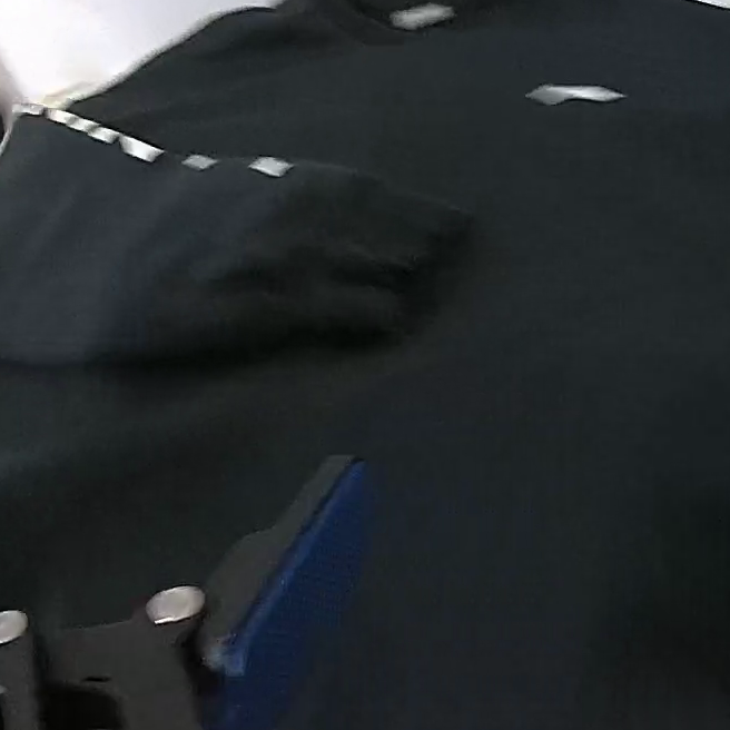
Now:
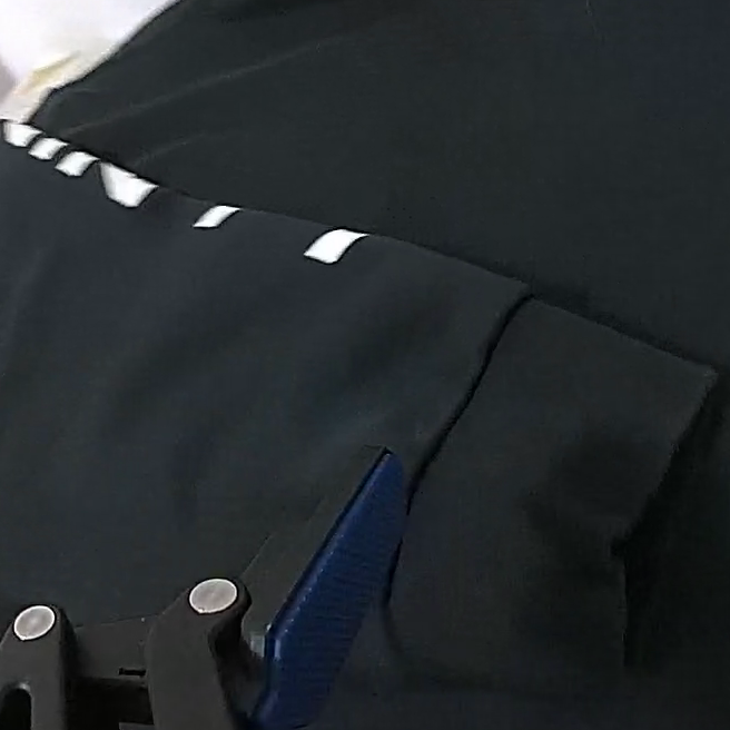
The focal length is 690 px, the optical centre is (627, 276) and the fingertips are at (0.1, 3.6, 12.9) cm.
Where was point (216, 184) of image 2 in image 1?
[198, 148]
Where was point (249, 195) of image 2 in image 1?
[220, 153]
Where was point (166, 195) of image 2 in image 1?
[166, 153]
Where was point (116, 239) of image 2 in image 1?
[133, 174]
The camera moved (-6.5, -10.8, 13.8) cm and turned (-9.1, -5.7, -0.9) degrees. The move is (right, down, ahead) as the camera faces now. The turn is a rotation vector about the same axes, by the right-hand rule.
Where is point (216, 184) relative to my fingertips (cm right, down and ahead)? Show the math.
Match in image 1: (198, 148)
Lens distortion: too large to triangulate
Estimated depth ≈ 23.2 cm
Right of the camera ≈ -16.0 cm
Down from the camera ≈ -3.6 cm
Offset = (right, down, depth) − fingertips = (-16.0, -3.6, 23.2) − (0.1, 3.6, 12.9) = (-16.1, -7.2, 10.3) cm
If I closed now, would that point be between the fingertips? no
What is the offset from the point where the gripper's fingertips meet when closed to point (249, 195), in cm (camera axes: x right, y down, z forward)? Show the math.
Match in image 1: (220, 153)
Lens distortion: too large to triangulate
Estimated depth ≈ 22.8 cm
Right of the camera ≈ -14.1 cm
Down from the camera ≈ -3.0 cm
Offset = (right, down, depth) − fingertips = (-14.1, -3.0, 22.8) − (0.1, 3.6, 12.9) = (-14.2, -6.6, 9.9) cm
If I closed now, would that point be between the fingertips? no
